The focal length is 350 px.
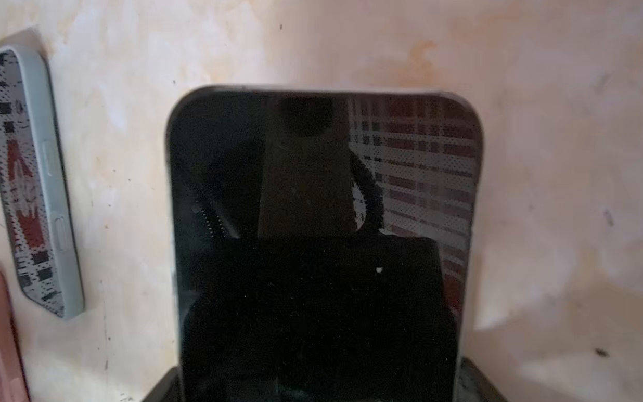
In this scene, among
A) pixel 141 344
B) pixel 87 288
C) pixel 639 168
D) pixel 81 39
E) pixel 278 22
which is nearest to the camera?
pixel 639 168

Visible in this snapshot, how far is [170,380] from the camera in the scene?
0.262 feet

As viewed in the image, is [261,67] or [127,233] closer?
[261,67]

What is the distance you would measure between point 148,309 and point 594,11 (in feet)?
0.647

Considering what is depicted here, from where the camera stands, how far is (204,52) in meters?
0.124

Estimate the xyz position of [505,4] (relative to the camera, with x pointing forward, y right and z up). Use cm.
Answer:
(7.6, 4.0, 4.1)

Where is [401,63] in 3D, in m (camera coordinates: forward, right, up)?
(0.090, 0.021, 0.033)

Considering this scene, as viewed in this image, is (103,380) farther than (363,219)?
Yes

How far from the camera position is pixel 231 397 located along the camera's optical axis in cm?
8.2

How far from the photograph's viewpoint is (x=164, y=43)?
5.29 inches

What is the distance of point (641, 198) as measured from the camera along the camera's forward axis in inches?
2.82

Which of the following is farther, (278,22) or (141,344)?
(141,344)

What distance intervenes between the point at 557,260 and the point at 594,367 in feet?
0.079

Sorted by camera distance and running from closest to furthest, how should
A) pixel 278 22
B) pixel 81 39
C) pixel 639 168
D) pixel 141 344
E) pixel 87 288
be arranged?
pixel 639 168 → pixel 278 22 → pixel 81 39 → pixel 141 344 → pixel 87 288

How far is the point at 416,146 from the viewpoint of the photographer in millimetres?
77

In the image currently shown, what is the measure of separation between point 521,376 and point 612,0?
0.266 ft

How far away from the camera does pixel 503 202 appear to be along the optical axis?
8.5 cm

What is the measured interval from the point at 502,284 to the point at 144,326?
0.556 feet

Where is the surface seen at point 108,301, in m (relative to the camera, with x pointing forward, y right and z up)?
(0.197, -0.121, -0.053)

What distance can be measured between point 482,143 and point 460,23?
0.089 ft

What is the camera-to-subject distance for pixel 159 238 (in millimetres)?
160

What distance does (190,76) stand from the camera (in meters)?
0.130

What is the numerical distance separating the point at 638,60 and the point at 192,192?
9.2 centimetres
